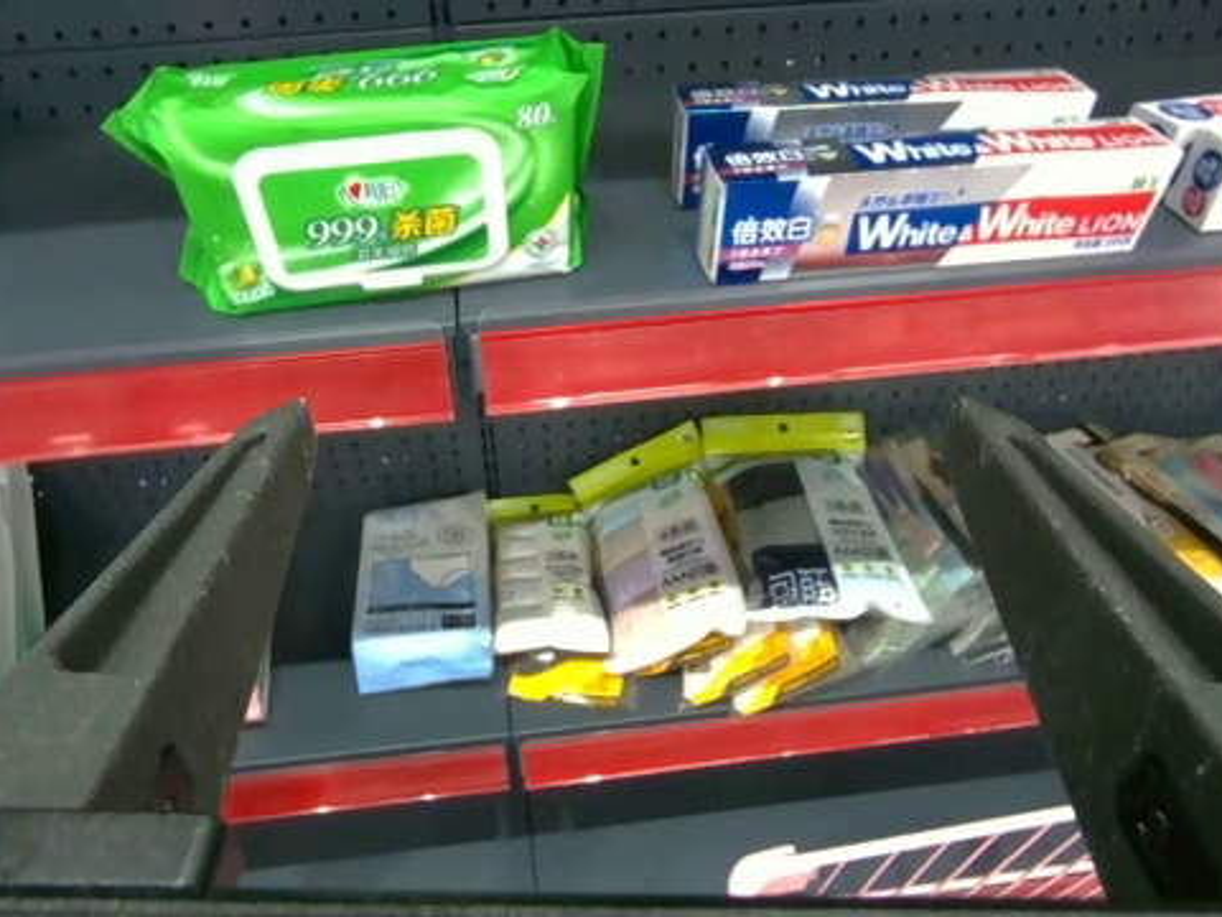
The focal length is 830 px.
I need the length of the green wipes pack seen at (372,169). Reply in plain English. At full length, the green wipes pack seen at (372,169) measures close to 0.185 meters.
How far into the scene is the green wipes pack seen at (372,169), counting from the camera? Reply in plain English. The green wipes pack seen at (372,169) is at a depth of 0.372 meters.
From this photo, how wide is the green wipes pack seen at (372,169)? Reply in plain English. The green wipes pack seen at (372,169) measures 0.113 meters across.
